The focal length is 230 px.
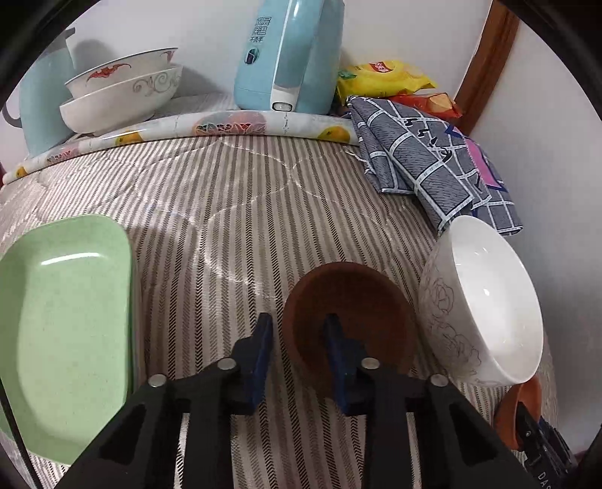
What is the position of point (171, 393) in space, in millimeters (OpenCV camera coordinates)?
(-43, 45, 62)

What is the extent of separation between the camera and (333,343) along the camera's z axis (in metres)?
0.091

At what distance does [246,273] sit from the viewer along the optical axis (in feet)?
0.465

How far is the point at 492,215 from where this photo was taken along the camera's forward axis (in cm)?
23.2

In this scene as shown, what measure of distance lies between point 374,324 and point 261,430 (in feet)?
0.277

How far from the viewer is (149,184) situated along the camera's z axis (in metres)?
0.169

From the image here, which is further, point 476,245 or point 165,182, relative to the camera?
point 165,182

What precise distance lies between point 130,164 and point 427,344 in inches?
12.38

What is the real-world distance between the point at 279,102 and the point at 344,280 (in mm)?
232

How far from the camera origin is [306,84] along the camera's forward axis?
0.721ft

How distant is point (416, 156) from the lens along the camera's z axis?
0.577ft

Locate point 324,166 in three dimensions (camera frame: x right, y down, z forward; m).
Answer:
(0.028, -0.100, 0.224)

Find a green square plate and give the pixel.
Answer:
(64, 331)

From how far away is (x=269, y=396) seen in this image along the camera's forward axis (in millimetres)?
105

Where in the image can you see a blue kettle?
(290, 53)

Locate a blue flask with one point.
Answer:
(41, 105)

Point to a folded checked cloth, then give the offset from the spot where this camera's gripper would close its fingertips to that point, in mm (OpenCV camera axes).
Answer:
[425,158], offset (117, -129, 41)

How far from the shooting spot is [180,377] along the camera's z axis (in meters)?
0.100

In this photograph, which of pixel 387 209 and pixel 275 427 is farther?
pixel 387 209

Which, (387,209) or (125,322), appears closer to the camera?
(125,322)

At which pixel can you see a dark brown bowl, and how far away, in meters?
(361, 301), 0.127 meters

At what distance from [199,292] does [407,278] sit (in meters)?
0.148

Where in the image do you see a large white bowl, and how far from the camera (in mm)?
(485, 293), 141 mm
